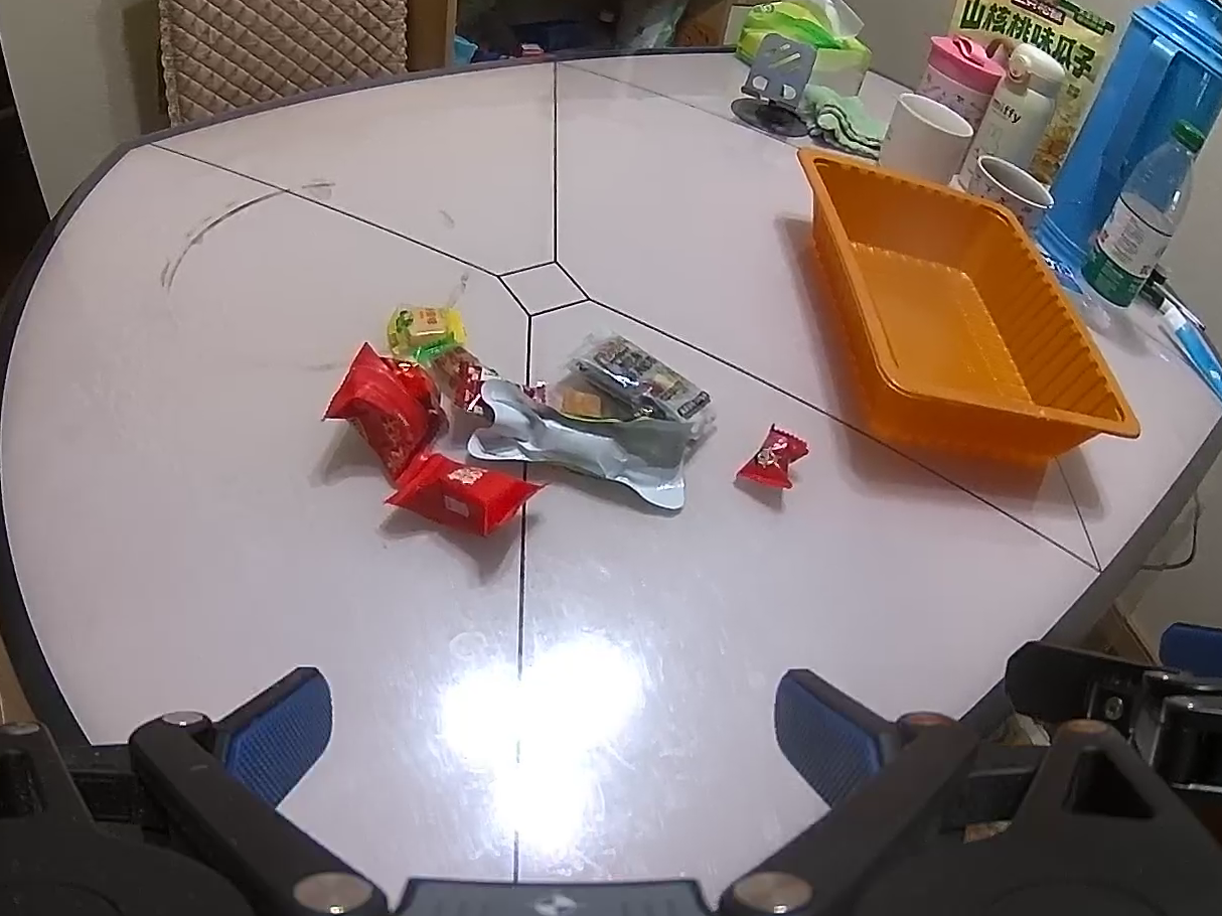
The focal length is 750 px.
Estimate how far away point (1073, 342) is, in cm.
45.5
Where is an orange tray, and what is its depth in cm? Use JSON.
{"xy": [972, 350], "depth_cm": 51.8}
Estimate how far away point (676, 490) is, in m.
0.40
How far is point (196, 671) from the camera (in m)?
0.31
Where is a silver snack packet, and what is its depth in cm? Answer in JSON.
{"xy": [642, 455], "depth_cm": 39.6}
